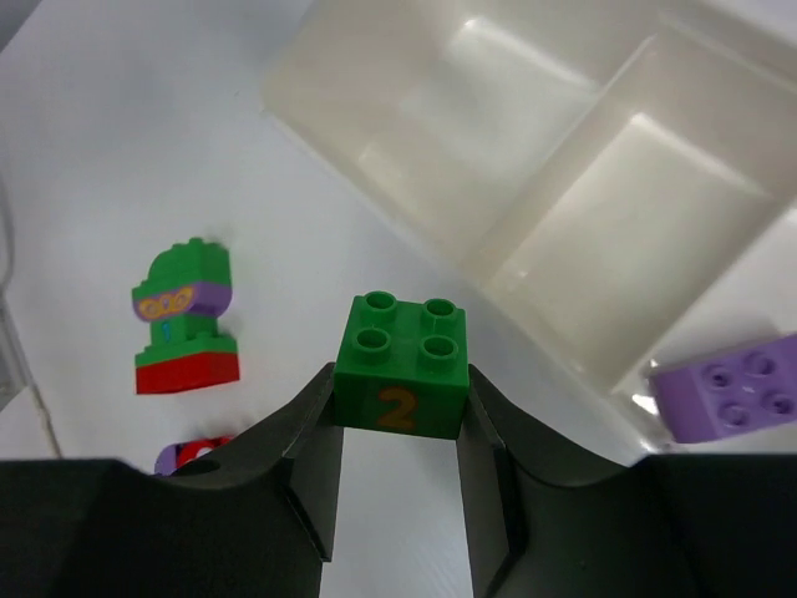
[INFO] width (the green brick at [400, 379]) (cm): 3.1
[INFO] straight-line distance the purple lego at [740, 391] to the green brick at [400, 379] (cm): 16.1
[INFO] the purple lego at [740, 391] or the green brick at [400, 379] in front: green brick
